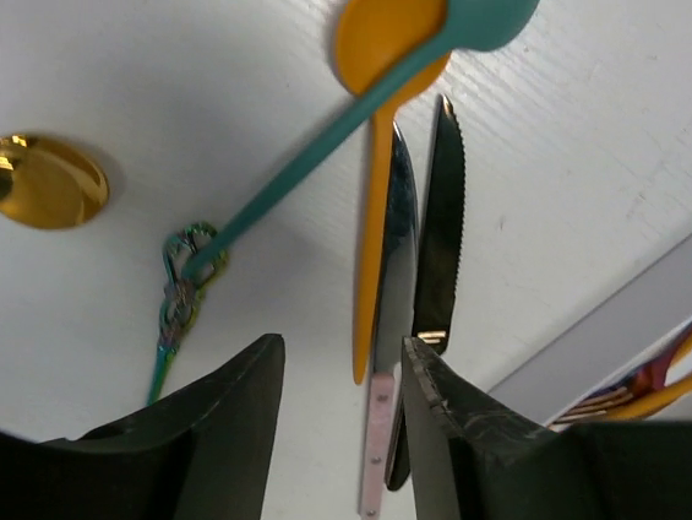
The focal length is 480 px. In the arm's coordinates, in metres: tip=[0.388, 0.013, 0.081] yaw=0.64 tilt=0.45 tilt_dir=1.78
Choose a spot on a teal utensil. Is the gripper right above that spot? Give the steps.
Teal utensil: pixel (483, 21)
Where the gripper would land: (316, 261)
Offset right in the picture ≈ 0.057 m
Offset up in the picture ≈ 0.091 m
Picture right, in the arm's axes = (cos(yaw), sin(yaw)) = (cos(0.64), sin(0.64)) = (0.802, 0.597)
Picture up, in the arm's axes = (-sin(yaw), cos(yaw)) = (-0.597, 0.802)
Move = offset right · picture right + offset up · picture up = 0.057 · (0.802, 0.597) + 0.091 · (-0.597, 0.802) = (-0.009, 0.107) m
Target = tip + move = (0.388, 0.013) + (-0.009, 0.107) = (0.379, 0.120) m
Length of the move = √((-0.009)² + 0.107²) = 0.107 m
Lined up (within 0.02 m)? 0.107 ≥ 0.02, so no
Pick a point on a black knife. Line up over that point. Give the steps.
Black knife: pixel (442, 227)
Where the gripper would land: (316, 261)
Offset right in the picture ≈ 0.054 m
Offset up in the picture ≈ 0.014 m
Picture right, in the arm's axes = (cos(yaw), sin(yaw)) = (cos(0.64), sin(0.64)) = (0.802, 0.597)
Picture up, in the arm's axes = (-sin(yaw), cos(yaw)) = (-0.597, 0.802)
Move = offset right · picture right + offset up · picture up = 0.054 · (0.802, 0.597) + 0.014 · (-0.597, 0.802) = (0.035, 0.043) m
Target = tip + move = (0.388, 0.013) + (0.035, 0.043) = (0.423, 0.056) m
Length of the move = √(0.035² + 0.043²) = 0.055 m
Already lined up (within 0.02 m)? 0.055 ≥ 0.02, so no
